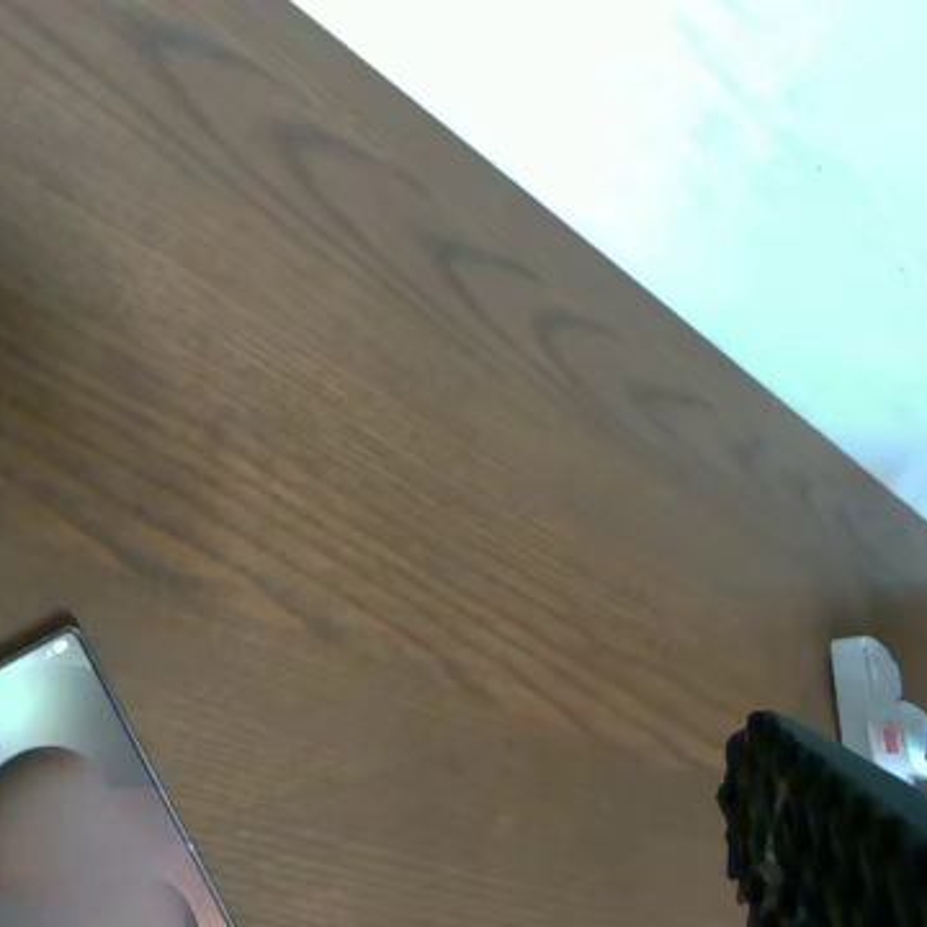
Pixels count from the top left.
(1) In which direction and by how much should the end effector translate sideways to align with the phone? I need it in centimetres.
Solution: left: 8.9
(2) What's the along-axis gap between the gripper tips and the phone? I need it in centimetres. Number only.
Solution: 11.4
